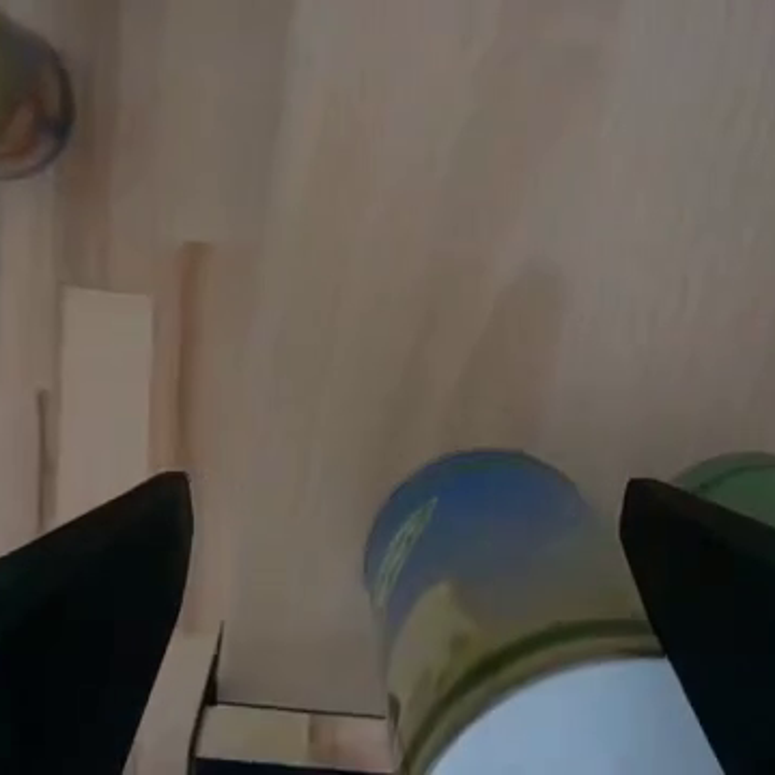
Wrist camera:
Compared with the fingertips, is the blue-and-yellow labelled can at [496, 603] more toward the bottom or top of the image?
bottom
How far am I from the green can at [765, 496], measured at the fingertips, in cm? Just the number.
11.2
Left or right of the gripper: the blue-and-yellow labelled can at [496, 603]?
right
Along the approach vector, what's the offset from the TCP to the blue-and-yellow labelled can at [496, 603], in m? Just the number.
0.012
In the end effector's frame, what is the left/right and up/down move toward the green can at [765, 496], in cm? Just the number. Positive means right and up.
(9.1, -2.8)
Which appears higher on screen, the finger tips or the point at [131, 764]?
the finger tips
